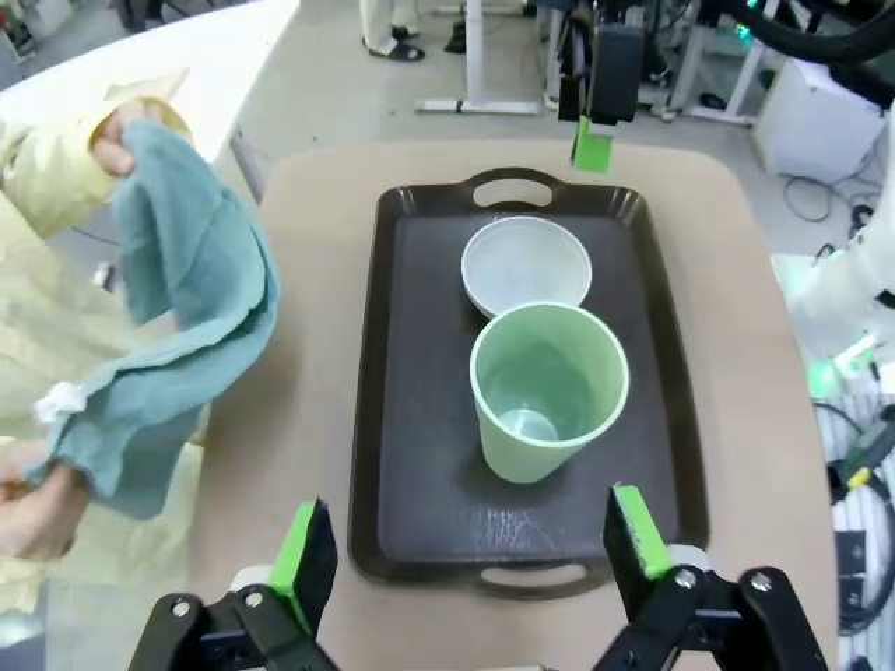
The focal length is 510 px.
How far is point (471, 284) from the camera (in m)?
0.461
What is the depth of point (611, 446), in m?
0.414
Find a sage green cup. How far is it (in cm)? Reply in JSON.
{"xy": [547, 390], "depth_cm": 38.0}
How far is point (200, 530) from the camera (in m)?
0.391
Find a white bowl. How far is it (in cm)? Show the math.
Location: (527, 262)
Endpoints: (462, 273), (588, 254)
Apparent size = sqrt((588 - 462)^2 + (273 - 254)^2) = 127 px
Physical size: about 11.5 cm
Distance from the camera = focal length * physical size / apparent size = 510 * 11.5 / 127 = 46.2 cm
